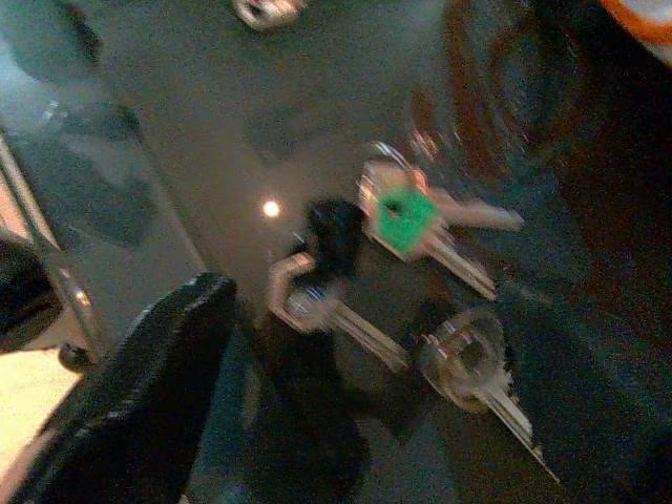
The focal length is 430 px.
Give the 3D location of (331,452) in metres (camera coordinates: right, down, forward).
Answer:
(-0.001, 0.059, 0.122)

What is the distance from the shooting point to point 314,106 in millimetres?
141

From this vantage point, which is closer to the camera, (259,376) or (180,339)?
(180,339)

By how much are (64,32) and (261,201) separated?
9.0 cm

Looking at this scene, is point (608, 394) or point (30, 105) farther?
point (30, 105)

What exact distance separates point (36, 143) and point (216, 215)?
0.208 ft

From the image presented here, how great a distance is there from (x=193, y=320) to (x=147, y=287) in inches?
2.42

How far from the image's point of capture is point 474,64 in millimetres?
150

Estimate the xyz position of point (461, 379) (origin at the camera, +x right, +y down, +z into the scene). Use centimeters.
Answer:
(3.6, 3.7, 12.0)

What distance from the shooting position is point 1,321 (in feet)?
1.078

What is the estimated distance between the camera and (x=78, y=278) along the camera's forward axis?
5.07 inches

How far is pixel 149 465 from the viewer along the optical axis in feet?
0.205

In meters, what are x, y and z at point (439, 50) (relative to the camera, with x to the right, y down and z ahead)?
(0.037, -0.070, 0.149)

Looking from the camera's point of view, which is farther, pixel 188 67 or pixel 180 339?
pixel 188 67

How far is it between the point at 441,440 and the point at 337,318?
46 millimetres

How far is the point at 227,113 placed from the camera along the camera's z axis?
139mm

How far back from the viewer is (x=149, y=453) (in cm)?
6.2

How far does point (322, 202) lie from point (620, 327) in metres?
0.086

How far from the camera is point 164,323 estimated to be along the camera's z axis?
72mm

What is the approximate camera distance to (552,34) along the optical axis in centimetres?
15.4

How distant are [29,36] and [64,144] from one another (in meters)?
0.041
